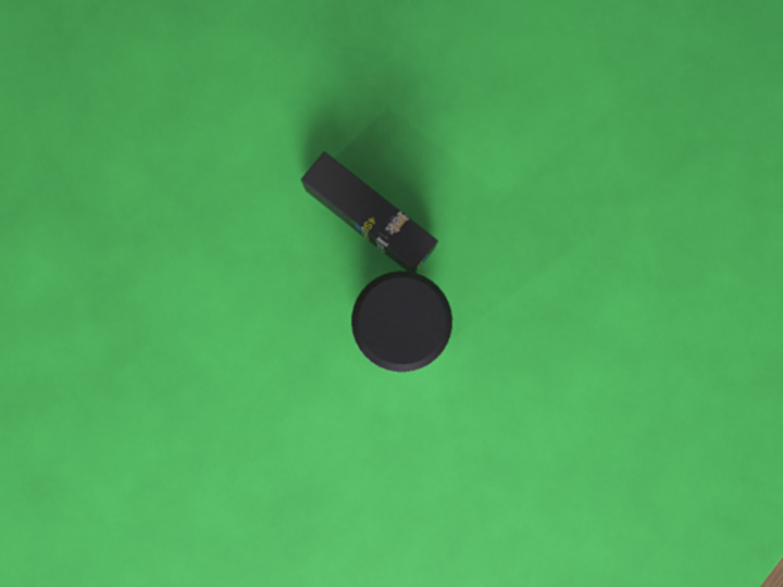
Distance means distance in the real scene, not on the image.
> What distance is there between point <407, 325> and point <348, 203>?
14 cm
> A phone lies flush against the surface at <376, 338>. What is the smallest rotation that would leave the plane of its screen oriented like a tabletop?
0 deg
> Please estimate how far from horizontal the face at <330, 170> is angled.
0 deg
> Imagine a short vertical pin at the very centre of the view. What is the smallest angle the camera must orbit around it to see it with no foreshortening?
84 deg
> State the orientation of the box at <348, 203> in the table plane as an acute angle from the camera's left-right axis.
39 deg
